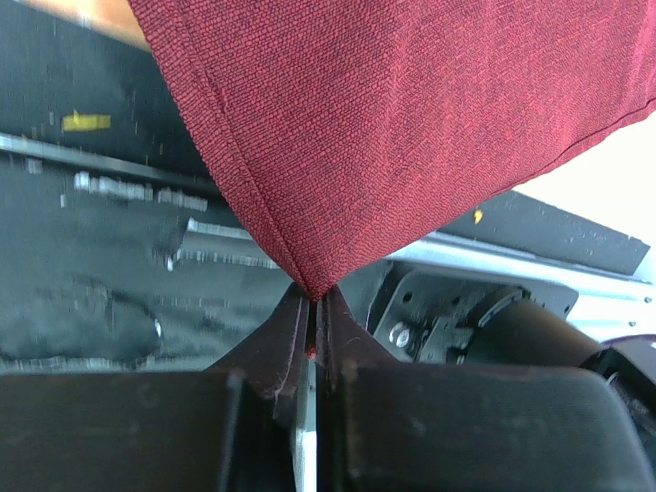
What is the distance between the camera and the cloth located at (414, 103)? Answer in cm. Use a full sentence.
The camera sees the cloth located at (414, 103) at a depth of 16.3 centimetres.
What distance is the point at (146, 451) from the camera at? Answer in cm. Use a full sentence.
The point at (146, 451) appears at a camera distance of 3.0 centimetres.
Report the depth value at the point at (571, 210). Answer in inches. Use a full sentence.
The distance from the camera to the point at (571, 210) is 11.3 inches.
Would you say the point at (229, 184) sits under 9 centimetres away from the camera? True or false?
false
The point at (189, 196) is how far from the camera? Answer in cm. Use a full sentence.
The point at (189, 196) is at a depth of 14.2 centimetres.
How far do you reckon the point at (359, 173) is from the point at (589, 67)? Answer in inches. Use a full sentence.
Going straight from the point at (359, 173) to the point at (589, 67) covers 5.7 inches.
